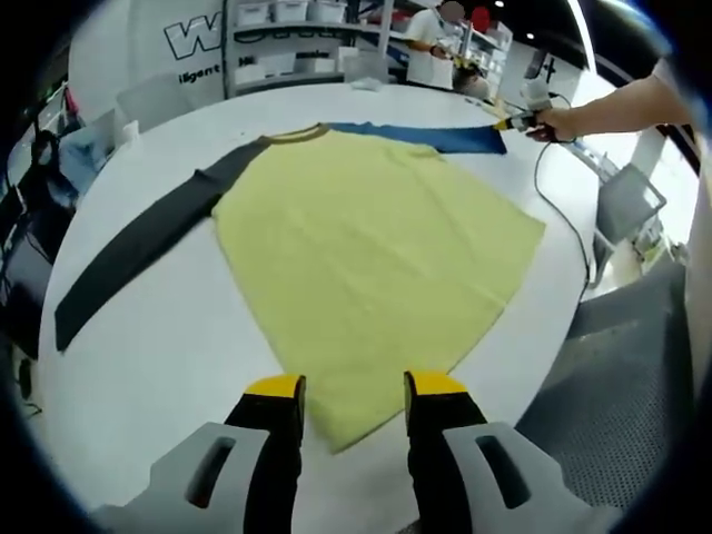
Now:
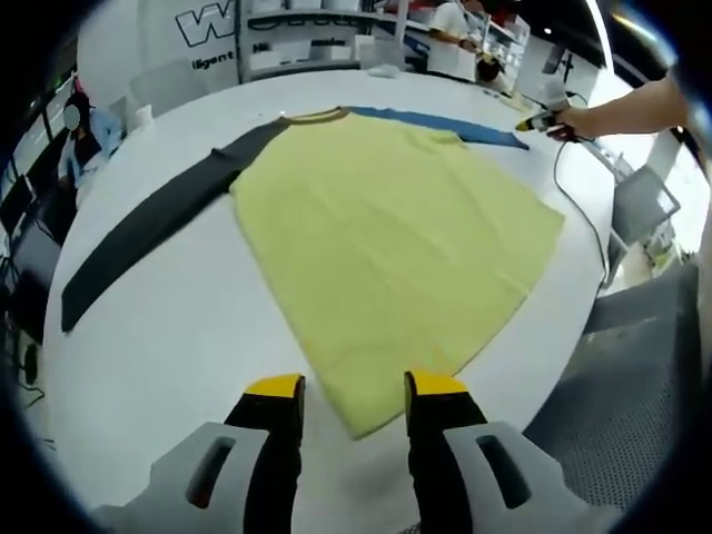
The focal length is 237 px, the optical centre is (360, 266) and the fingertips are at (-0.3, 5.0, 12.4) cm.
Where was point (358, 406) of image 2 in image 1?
[339, 421]
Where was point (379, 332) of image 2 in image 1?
[356, 350]
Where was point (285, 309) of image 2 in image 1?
[266, 331]
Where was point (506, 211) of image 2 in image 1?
[483, 223]
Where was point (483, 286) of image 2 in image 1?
[458, 301]
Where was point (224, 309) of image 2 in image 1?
[209, 331]
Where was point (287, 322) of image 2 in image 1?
[268, 343]
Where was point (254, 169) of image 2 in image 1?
[235, 192]
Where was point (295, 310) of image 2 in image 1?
[275, 332]
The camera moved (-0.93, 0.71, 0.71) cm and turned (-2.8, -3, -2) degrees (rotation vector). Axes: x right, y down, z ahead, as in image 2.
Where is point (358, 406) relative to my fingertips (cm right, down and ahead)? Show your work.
In image 1: (339, 421)
Lens distortion: too large to triangulate
Estimated depth ≈ 11.9 cm
Right of the camera ≈ -0.1 cm
Down from the camera ≈ 8.0 cm
From the fingertips = (right, down, depth) − fingertips = (-0.1, 8.0, 11.9) − (-0.3, 5.0, 12.4) = (0.2, 3.0, -0.5) cm
Between the fingers? no
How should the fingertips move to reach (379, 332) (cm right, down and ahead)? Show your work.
In image 1: (356, 350)
Lens distortion: too large to triangulate
Estimated depth ≈ 14.7 cm
Right of the camera = (x − centre x) × depth ÷ focal length = (379 − 360) × 14.7 ÷ 237 = 1.2 cm
Down from the camera = (y − centre y) × depth ÷ focal length = (332 − 266) × 14.7 ÷ 237 = 4.1 cm
From the fingertips = (right, down, depth) − fingertips = (1.2, 4.1, 14.7) − (-0.3, 5.0, 12.4) = (1.5, -0.9, 2.3) cm
Between the fingers? no
